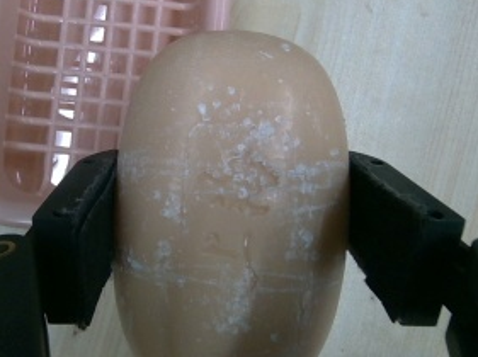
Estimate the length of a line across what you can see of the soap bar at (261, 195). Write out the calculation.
True size ≈ 5.0 cm
Opposite edges: (118, 192), (346, 197)
Size in pixels = √((346 - 118)² + (197 - 192)²) = 228 px
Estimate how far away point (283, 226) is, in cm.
7.3
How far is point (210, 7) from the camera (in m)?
0.123
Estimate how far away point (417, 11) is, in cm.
15.6
